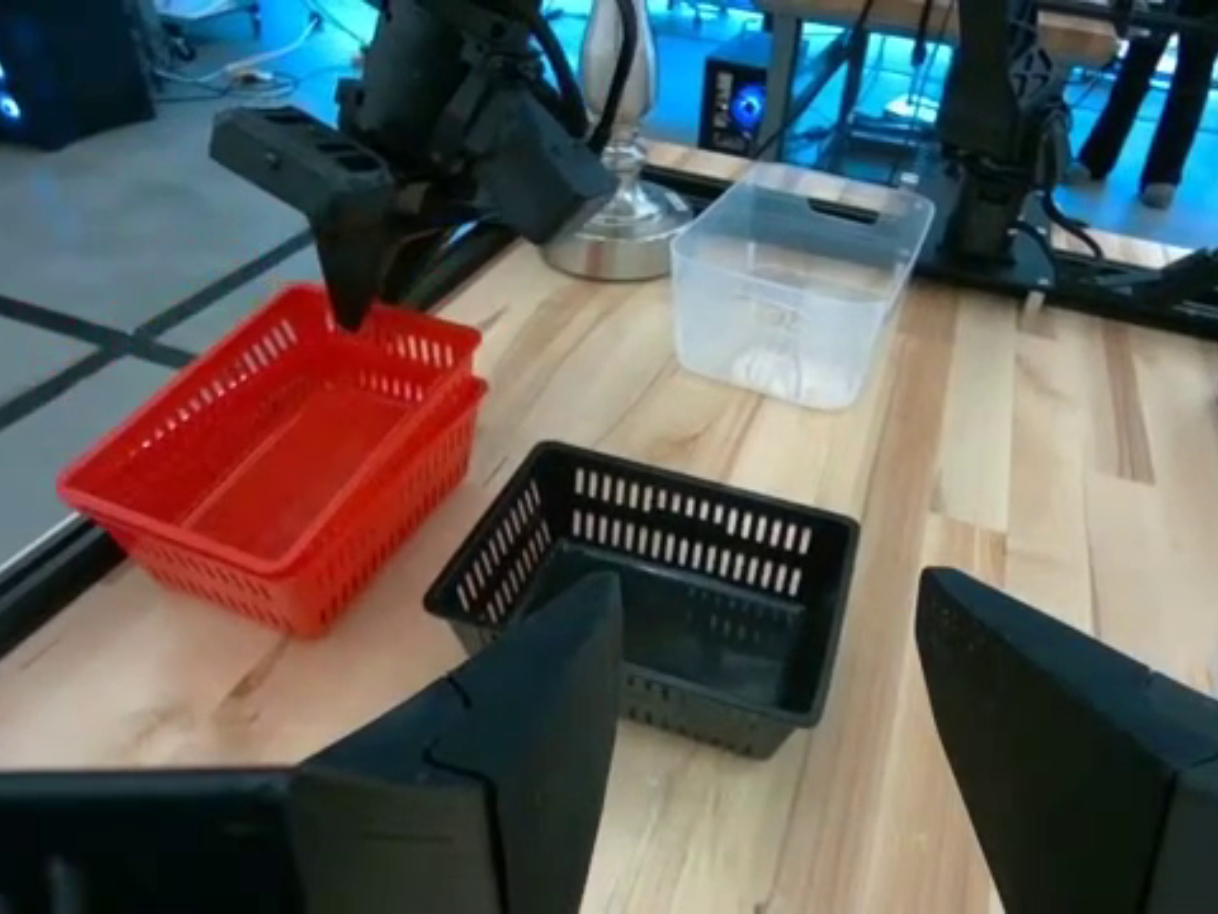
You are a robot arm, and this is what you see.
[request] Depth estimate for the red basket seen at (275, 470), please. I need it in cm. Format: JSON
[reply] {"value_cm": 42.8}
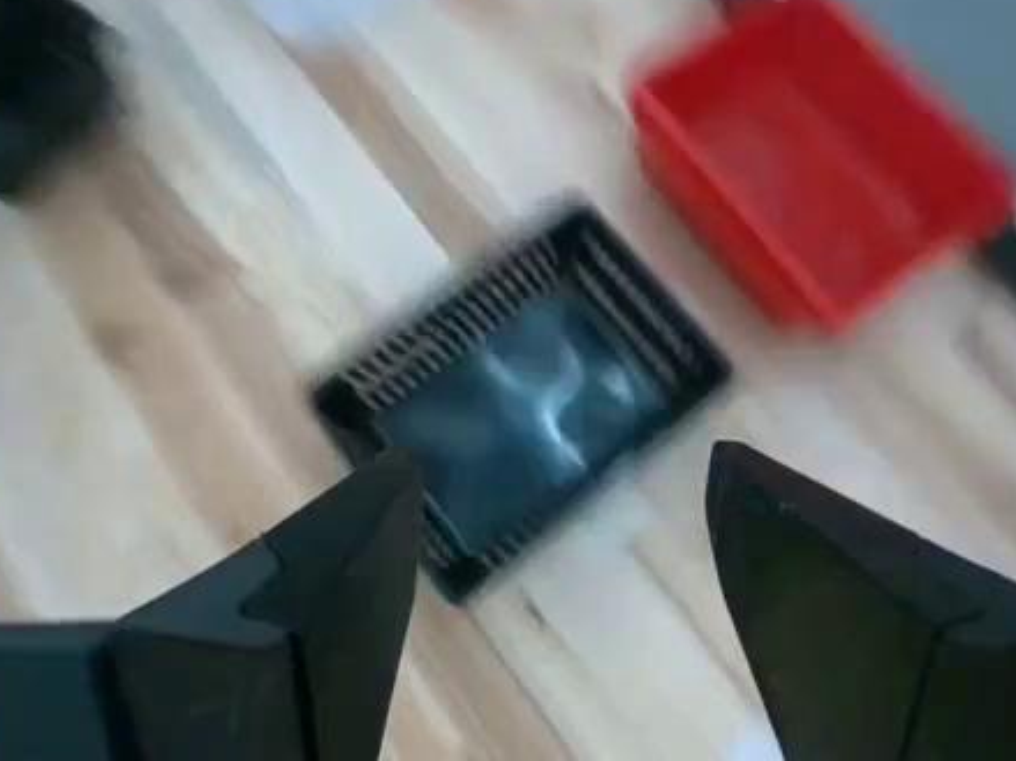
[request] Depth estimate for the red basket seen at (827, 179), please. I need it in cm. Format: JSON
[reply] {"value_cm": 41.2}
